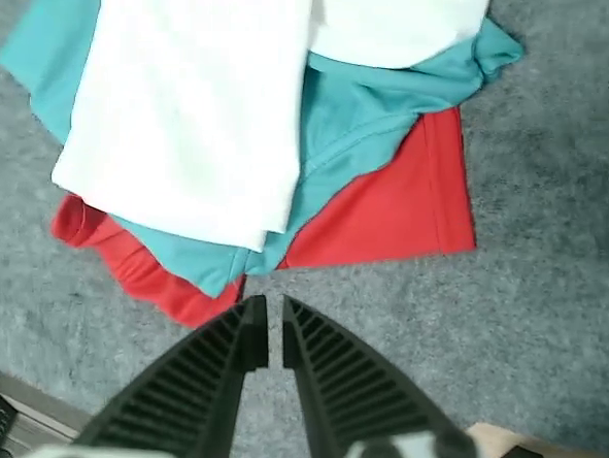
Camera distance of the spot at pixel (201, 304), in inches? 11.5 in
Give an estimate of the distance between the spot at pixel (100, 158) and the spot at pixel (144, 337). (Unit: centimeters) 12.7 cm
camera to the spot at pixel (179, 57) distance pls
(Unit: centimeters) 25.2 cm
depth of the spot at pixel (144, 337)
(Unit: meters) 0.312 m
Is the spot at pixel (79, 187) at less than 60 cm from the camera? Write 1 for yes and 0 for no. 1
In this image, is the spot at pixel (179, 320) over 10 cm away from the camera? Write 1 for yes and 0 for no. 1
